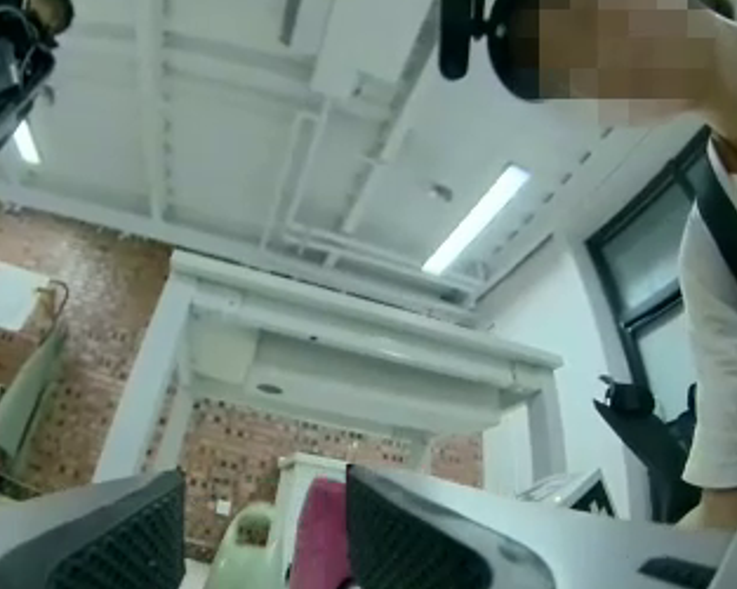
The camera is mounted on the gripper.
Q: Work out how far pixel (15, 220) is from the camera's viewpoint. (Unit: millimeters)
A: The z-distance from the camera to pixel (15, 220) is 2289 mm.
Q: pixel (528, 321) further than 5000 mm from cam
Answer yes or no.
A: No
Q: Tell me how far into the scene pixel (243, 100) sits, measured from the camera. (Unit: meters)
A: In this image, the depth of pixel (243, 100) is roughly 2.32 m.
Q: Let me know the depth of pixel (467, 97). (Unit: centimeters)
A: From the viewpoint of this photo, pixel (467, 97) is 237 cm away.
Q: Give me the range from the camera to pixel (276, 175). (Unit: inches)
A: Measured from the camera, pixel (276, 175) is 114 in away.
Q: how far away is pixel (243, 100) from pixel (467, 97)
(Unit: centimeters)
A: Measured in 3D, the distance from pixel (467, 97) to pixel (243, 100) is 160 cm.
